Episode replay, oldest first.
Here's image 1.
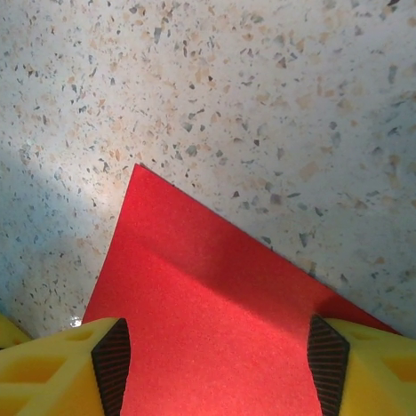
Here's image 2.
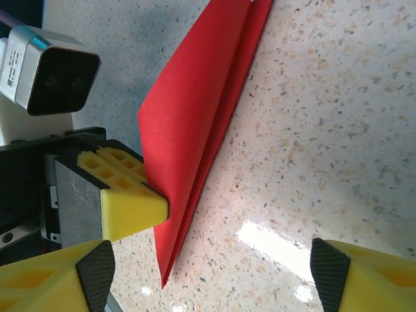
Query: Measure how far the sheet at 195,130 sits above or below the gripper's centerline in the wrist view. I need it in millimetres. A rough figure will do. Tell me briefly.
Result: That's 24 millimetres up, gripper frame.
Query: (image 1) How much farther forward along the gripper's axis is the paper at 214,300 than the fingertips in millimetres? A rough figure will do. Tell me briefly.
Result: 15 millimetres or so.
